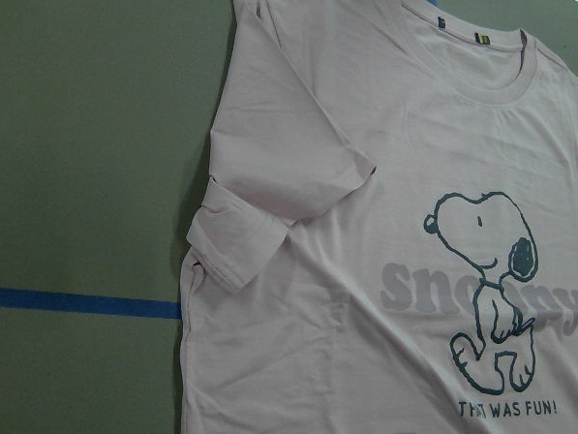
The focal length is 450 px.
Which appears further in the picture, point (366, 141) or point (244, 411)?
point (366, 141)

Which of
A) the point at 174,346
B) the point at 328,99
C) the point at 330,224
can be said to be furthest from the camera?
the point at 328,99

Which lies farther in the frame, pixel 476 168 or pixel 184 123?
pixel 476 168

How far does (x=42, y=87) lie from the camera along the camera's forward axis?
0.28 metres

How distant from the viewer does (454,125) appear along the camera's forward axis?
1.335 feet

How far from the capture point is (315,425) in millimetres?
286

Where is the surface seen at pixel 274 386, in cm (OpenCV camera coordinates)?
(-0.9, 10.6, 28.2)

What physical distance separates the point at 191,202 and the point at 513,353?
27.9 cm

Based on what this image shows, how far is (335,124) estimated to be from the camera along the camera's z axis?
0.36 m

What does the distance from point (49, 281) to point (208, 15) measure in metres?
0.22

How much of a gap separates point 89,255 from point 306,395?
0.16m

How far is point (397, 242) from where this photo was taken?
34.9cm

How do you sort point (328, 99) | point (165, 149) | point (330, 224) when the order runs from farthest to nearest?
1. point (328, 99)
2. point (330, 224)
3. point (165, 149)

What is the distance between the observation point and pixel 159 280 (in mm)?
276

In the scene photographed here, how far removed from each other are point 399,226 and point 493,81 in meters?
0.20

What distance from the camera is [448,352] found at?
339 millimetres

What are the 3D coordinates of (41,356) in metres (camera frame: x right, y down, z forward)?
(-0.133, 0.075, 0.241)

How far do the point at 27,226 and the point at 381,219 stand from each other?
0.24 m

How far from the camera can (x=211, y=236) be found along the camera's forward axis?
0.28m

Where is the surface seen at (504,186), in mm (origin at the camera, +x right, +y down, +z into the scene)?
(196, -28, 411)

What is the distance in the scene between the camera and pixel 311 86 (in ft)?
1.18

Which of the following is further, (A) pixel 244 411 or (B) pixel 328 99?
(B) pixel 328 99

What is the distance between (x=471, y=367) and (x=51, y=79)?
357 millimetres
